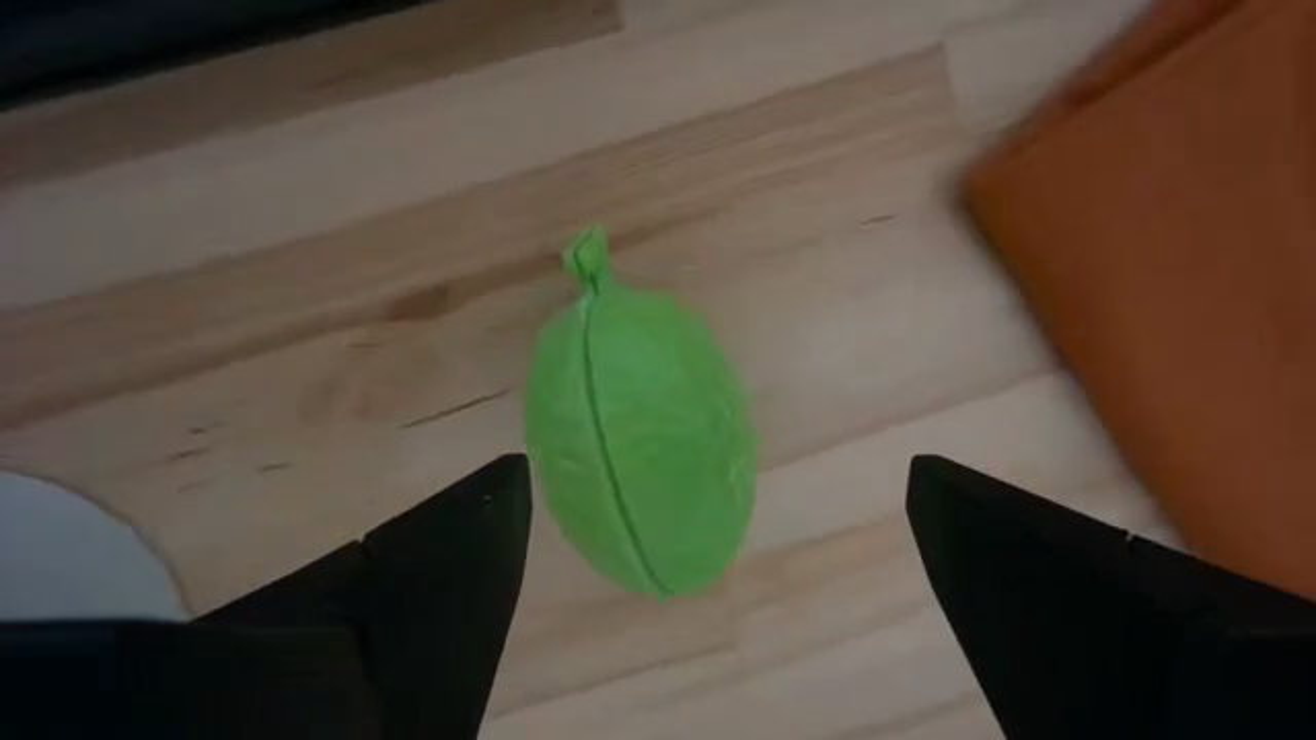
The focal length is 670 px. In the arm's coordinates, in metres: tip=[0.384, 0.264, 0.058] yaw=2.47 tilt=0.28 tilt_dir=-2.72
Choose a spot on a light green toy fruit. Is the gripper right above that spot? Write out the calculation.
Light green toy fruit: at (640, 471)
Spot straight below the gripper: (694, 456)
Gap right in the picture ≈ -0.012 m
Gap up in the picture ≈ -0.002 m
Picture right, in the arm's axes = (cos(yaw), sin(yaw)) = (cos(2.47), sin(2.47)) = (-0.783, 0.622)
Picture up, in the arm's axes = (-sin(yaw), cos(yaw)) = (-0.622, -0.783)
Move = gap right × picture right + gap up × picture up = -0.012 × (-0.783, 0.622) + (-0.002) × (-0.622, -0.783) = (0.011, -0.006) m
Target = tip + move = (0.384, 0.264) + (0.011, -0.006) = (0.395, 0.258) m
Length of the move = √(0.011² + (-0.006)²) = 0.013 m
Lined up (within 0.02 m)? 0.013 < 0.02, so yes
